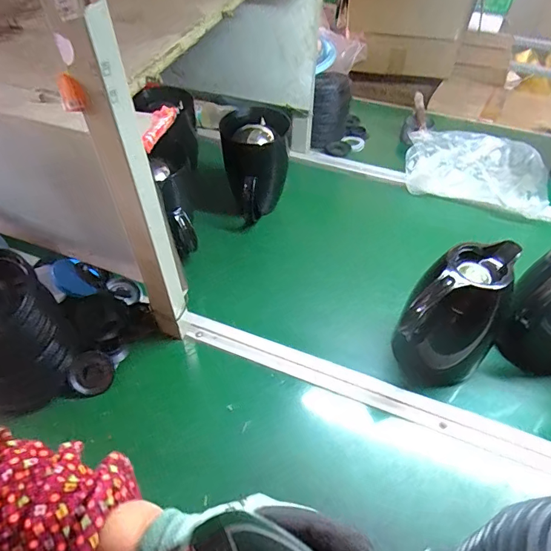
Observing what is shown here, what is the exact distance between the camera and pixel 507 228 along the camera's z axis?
0.852 meters

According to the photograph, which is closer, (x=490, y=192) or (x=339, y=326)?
(x=339, y=326)

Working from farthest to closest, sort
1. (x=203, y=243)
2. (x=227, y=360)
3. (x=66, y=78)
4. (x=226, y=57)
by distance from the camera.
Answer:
(x=226, y=57) → (x=203, y=243) → (x=227, y=360) → (x=66, y=78)

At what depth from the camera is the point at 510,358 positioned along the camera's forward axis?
24.06 inches

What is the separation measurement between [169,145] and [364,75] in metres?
1.205

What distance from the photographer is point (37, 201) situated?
0.642 metres

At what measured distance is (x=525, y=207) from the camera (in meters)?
0.829

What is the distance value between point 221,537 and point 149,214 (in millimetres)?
340

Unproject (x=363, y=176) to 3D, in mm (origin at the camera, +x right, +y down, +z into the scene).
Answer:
(211, -237, 984)

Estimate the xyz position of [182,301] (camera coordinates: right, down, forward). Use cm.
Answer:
(-13.9, 4.0, 61.6)

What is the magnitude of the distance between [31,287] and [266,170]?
1.470ft

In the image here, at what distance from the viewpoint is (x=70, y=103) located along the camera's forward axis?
38.7 cm

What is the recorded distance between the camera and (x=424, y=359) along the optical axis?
0.591 m

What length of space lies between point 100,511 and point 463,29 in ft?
5.867

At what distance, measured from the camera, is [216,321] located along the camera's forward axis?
672 millimetres

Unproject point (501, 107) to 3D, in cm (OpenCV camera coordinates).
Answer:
(79.5, -59.2, 144.8)

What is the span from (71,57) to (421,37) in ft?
5.001

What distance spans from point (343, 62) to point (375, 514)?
1.415 metres

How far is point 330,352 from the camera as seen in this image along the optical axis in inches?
25.89

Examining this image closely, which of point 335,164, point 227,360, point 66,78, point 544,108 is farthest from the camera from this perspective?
point 544,108

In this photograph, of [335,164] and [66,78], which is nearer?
[66,78]

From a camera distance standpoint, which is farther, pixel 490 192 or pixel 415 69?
pixel 415 69

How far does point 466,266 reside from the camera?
0.530m
